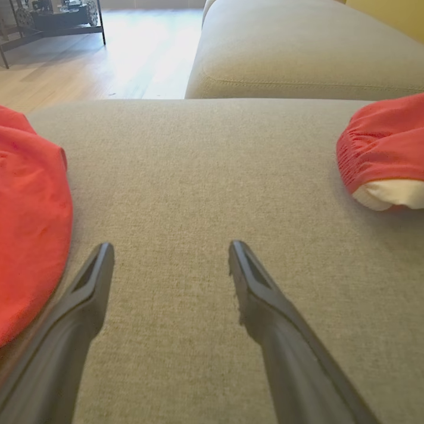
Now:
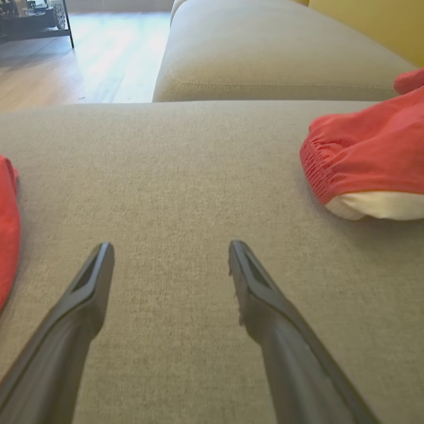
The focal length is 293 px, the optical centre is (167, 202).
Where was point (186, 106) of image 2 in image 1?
[223, 103]
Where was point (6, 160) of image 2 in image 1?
[61, 149]
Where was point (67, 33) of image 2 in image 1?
[99, 29]
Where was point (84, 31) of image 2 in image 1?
[115, 28]
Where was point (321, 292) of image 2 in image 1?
[363, 288]
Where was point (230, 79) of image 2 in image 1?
[264, 77]
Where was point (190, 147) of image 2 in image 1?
[229, 143]
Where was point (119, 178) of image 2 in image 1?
[160, 171]
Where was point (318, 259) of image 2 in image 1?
[360, 256]
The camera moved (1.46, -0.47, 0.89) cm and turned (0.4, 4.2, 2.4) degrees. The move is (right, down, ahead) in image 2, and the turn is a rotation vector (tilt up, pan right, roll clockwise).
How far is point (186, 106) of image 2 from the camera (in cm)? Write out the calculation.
Same point in image 1: (223, 103)
Lens distortion: small
With the camera's turn undone = (223, 103) rotated by (-0.4, -4.2, -2.4) degrees = (197, 105)
Disparity in x = 197 - 186 = 11 px
Pixels from centre = 197 - 167 = 30 px
Depth = (focal length · move right - pixels from centre · move ahead) / disparity = (293 · 1.46 - 30 · 0.89) / 11 = (427.78 - 26.7) / 11 = 401.08 / 11 = 36.5 cm
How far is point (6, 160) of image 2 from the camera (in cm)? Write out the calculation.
Same point in image 1: (61, 149)
Lens distortion: small
With the camera's turn undone = (61, 149) rotated by (-0.4, -4.2, -2.4) degrees = (34, 155)
Disparity in x = 34 - 6 = 28 px
Pixels from centre = 34 - 167 = -133 px
Depth = (focal length · move right - pixels from centre · move ahead) / disparity = (293 · 1.46 - (-133) · 0.89) / 28 = (427.78 - (-118.37)) / 28 = 546.15 / 28 = 19.5 cm
